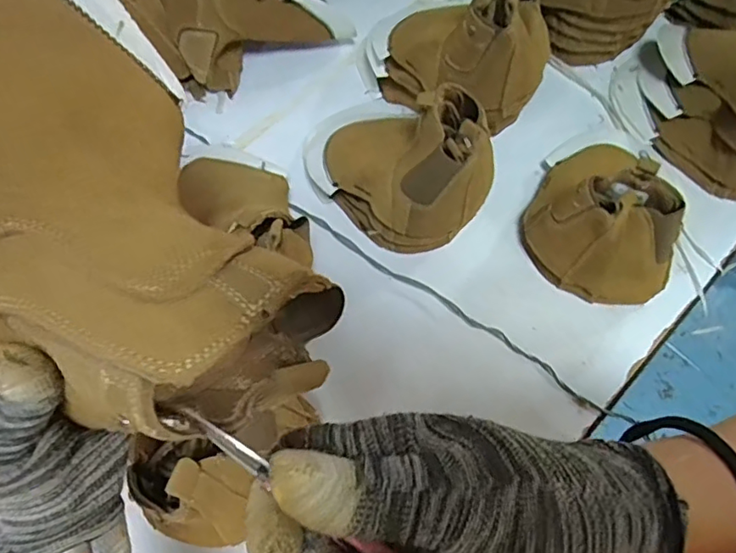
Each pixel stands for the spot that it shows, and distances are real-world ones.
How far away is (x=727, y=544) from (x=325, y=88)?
0.764 m

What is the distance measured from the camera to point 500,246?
73.8 centimetres

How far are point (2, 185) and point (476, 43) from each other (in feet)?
1.755

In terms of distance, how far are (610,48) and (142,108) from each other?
73.9 centimetres

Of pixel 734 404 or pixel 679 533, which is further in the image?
pixel 734 404

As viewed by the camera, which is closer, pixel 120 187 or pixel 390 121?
pixel 120 187

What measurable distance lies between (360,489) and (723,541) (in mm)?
147

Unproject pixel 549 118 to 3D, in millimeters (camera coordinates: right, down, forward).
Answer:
(260, -227, 811)

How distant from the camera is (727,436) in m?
0.262

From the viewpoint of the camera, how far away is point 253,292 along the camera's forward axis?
0.661ft

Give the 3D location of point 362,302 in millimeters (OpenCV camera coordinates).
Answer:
(-7, 32, 693)

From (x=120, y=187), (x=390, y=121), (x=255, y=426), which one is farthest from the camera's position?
(x=390, y=121)

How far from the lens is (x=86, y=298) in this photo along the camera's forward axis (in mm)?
188

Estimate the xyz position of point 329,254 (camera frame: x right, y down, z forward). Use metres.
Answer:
(-0.049, -0.028, 0.720)

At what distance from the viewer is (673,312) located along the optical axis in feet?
2.247

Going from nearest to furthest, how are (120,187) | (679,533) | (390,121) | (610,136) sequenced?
1. (679,533)
2. (120,187)
3. (390,121)
4. (610,136)

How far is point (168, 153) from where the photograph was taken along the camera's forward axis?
0.284 m

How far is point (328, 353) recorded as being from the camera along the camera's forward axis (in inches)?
26.23

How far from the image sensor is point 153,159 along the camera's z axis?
272 mm

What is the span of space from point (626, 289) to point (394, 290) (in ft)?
0.879

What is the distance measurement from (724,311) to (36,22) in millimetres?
1691

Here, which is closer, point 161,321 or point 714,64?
point 161,321

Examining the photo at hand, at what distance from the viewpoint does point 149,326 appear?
7.23 inches
